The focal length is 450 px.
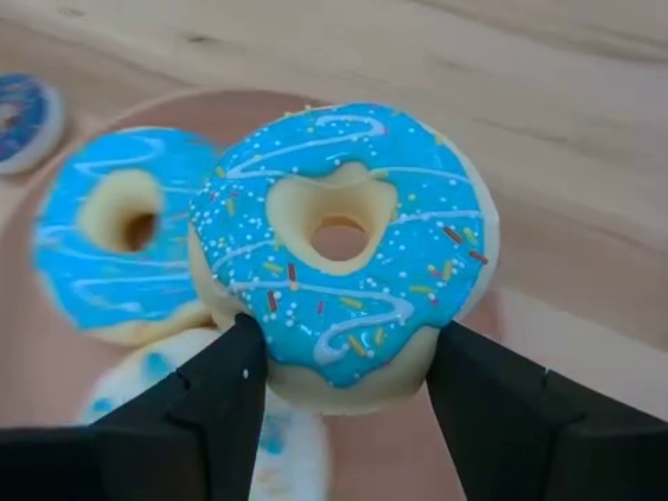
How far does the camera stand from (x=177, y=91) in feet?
0.68

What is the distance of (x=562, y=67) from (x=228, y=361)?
19.2cm

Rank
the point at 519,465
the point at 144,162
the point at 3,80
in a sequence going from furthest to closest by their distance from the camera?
the point at 3,80 > the point at 144,162 > the point at 519,465

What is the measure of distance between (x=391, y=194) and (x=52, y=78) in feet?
0.65

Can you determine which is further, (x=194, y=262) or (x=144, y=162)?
(x=144, y=162)

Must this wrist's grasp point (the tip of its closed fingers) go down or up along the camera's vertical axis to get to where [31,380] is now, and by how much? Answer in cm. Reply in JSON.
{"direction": "down", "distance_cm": 3.2}

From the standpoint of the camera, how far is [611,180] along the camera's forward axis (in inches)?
7.24

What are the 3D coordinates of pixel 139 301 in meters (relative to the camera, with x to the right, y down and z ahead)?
(-0.064, 0.017, 0.146)

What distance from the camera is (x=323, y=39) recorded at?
0.685 ft

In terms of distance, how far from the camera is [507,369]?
0.08 metres

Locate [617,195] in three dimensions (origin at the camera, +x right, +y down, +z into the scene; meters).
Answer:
(0.109, -0.021, 0.182)

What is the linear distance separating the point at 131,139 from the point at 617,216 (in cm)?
18.5

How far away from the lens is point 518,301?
174 millimetres

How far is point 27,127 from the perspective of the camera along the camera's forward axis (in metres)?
0.19

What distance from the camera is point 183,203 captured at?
152mm

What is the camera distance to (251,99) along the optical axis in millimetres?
179

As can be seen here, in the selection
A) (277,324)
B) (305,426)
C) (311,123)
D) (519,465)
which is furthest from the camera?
(305,426)

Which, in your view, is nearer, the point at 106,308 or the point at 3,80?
the point at 106,308

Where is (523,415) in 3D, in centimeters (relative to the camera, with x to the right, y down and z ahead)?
(2.8, 2.4, 6.8)

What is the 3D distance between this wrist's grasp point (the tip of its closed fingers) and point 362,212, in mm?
29

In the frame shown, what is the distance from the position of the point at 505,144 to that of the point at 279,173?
0.385 ft

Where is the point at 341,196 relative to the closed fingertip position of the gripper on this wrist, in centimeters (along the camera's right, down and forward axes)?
(-0.1, -3.3, 0.5)

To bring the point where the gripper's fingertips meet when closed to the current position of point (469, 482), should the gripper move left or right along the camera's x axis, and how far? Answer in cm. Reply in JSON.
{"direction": "right", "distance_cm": 2.2}

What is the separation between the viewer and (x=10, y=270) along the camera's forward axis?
17.3 cm

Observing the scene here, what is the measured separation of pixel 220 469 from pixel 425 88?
0.581 feet

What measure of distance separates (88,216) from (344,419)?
0.378 feet
